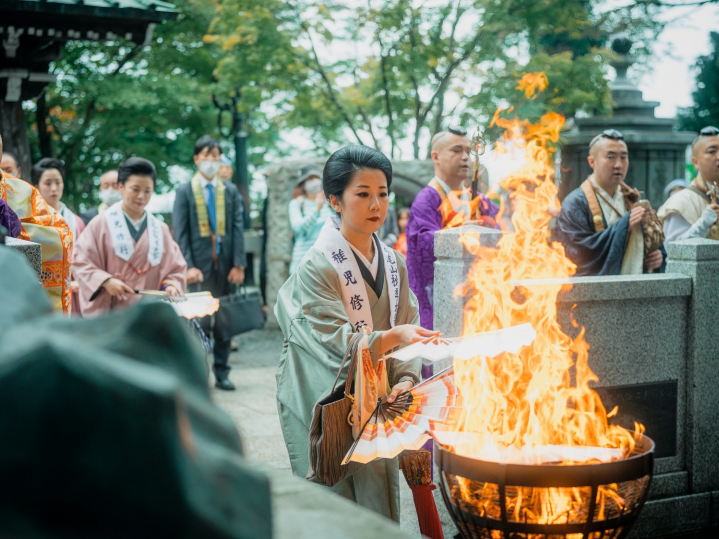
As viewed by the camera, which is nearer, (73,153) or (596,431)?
(596,431)

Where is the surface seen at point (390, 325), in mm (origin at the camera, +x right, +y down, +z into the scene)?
(154, 278, 3535)

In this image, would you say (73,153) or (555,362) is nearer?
(555,362)

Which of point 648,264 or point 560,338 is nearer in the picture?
point 560,338

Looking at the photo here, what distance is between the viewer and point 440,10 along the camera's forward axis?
11877 millimetres

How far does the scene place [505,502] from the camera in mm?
2620

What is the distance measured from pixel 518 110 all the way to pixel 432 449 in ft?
27.9

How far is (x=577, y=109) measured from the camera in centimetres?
1235

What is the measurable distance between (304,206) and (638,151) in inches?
215

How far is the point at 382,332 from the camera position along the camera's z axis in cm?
304

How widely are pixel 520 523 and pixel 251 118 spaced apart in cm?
1775

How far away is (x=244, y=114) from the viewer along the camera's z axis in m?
17.9

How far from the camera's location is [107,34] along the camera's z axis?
28.0ft

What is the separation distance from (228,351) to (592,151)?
417cm

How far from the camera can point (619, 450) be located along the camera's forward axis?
292 cm

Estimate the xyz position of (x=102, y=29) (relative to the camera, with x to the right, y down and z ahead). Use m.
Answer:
(-3.03, -2.82, 8.44)

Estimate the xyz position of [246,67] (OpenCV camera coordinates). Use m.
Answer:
(-1.95, -3.49, 12.36)

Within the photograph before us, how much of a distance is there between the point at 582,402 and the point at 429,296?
6.06 feet

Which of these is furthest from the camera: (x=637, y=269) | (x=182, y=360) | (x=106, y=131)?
(x=106, y=131)

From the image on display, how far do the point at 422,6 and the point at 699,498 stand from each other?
9.40 m

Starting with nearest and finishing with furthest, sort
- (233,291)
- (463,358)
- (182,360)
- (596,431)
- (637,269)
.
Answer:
(182,360), (463,358), (596,431), (637,269), (233,291)

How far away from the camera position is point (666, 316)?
4.46m

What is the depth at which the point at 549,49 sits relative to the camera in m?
15.3
